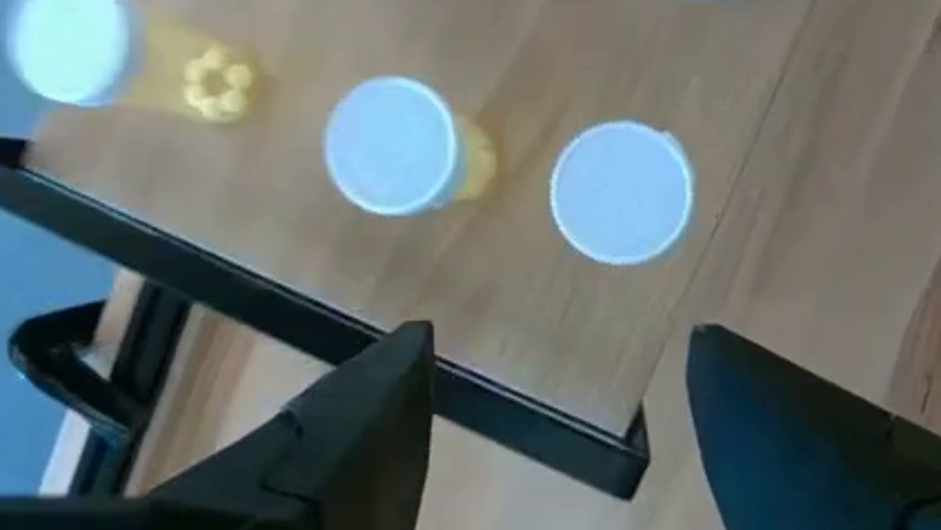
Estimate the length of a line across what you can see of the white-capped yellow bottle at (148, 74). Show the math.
True size ≈ 6.3 cm
Opposite edges: (13, 7), (238, 119)
Size in pixels = √((238 - 13)² + (119 - 7)²) = 251 px
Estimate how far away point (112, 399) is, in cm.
35.4
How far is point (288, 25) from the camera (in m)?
0.205
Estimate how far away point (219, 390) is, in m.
0.370
